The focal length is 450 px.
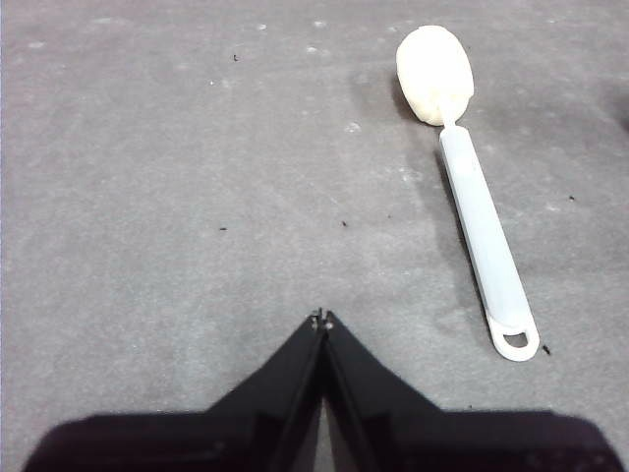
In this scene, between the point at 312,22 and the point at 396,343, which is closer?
the point at 396,343

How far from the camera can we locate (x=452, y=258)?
0.819ft

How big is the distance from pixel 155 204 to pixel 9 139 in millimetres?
153

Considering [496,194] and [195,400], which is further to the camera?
[496,194]

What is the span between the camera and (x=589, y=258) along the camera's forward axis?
24.9 centimetres

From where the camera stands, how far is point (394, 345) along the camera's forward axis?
0.688 feet

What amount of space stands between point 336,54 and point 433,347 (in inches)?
13.41

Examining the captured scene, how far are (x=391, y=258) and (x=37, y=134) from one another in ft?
0.95

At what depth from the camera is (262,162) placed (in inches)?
12.49

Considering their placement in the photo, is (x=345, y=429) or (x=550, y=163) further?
(x=550, y=163)

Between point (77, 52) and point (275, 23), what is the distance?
0.21 metres

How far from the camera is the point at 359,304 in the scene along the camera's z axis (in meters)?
0.23

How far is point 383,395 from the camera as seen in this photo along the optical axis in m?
0.08

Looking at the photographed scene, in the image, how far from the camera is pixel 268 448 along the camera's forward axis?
6.4 cm

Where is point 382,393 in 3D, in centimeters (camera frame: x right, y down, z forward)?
(1.1, 3.0, 8.4)

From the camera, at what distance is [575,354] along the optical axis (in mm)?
206

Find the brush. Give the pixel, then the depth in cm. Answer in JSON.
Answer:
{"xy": [472, 197], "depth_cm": 25.9}

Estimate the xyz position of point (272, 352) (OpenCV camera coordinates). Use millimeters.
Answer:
(-23, 54, 208)
